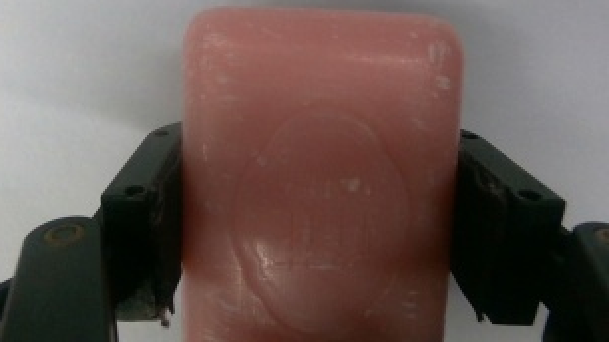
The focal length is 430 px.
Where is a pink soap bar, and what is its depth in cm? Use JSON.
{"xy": [323, 88], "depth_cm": 7.3}
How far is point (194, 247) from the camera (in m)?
0.08
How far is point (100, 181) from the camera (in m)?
0.12
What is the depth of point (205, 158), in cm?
7.6
